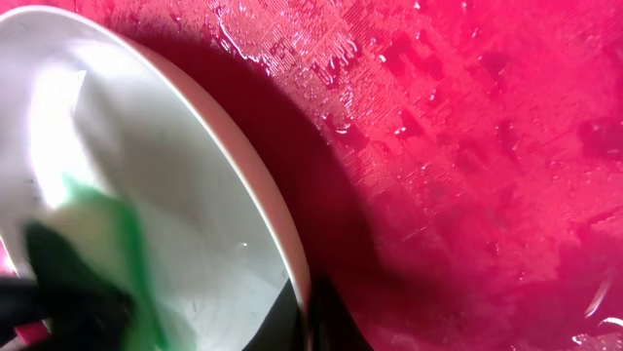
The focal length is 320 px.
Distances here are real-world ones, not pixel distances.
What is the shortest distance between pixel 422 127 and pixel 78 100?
0.126 m

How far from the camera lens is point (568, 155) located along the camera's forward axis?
5.9 centimetres

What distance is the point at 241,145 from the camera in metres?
0.088

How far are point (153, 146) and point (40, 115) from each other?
0.077m

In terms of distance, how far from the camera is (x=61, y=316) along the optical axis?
12.0cm

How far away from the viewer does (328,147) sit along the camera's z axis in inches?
3.21

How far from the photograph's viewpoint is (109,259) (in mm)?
130

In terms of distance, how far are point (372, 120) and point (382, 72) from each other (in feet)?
0.036

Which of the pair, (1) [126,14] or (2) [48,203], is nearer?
(1) [126,14]

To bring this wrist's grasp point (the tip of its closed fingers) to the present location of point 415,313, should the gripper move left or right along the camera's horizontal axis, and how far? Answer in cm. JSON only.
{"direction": "right", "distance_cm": 2.8}

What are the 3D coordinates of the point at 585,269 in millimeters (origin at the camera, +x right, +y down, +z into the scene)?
(55, 19, 62)

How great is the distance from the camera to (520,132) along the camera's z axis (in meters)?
0.061

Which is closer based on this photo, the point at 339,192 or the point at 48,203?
the point at 339,192

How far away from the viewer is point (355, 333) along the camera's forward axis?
61 mm

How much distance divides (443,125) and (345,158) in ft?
0.080

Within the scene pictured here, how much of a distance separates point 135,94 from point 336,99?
0.069 metres

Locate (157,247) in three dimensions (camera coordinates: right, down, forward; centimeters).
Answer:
(-5.9, 2.8, 12.3)

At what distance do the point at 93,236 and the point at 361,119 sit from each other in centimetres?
12.1

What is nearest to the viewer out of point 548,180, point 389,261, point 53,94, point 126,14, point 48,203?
point 548,180

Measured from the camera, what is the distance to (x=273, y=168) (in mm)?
92

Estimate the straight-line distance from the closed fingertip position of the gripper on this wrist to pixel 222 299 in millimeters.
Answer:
35

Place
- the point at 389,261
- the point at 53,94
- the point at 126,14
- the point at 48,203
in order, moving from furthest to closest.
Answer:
1. the point at 48,203
2. the point at 53,94
3. the point at 126,14
4. the point at 389,261

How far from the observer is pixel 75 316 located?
0.121 meters

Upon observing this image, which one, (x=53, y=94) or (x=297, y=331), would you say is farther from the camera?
(x=53, y=94)

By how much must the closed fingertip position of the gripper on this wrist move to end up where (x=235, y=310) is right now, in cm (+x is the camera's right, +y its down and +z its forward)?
(-2.5, 1.2, 1.4)

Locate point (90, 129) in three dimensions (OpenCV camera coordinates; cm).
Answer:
(-8.5, -1.8, 12.2)

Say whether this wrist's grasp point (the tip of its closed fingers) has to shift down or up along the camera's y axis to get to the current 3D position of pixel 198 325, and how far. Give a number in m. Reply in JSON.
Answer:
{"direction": "down", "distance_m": 0.023}
